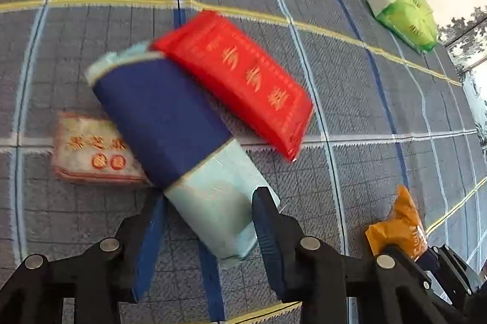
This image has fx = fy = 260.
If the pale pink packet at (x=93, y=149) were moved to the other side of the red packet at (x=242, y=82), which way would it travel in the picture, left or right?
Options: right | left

right

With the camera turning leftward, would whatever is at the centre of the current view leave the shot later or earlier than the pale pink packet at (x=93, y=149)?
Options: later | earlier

earlier

